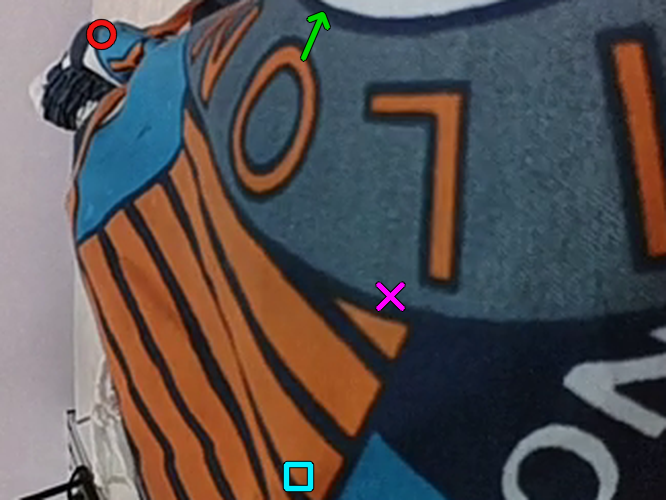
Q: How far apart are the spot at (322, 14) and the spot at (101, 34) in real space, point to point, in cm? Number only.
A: 14.4
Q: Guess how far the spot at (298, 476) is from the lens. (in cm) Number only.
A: 8.3
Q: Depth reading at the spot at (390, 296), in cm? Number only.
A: 7.3
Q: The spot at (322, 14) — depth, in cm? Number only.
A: 8.2
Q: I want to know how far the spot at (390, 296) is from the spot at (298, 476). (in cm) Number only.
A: 2.7
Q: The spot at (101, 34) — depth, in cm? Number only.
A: 20.1
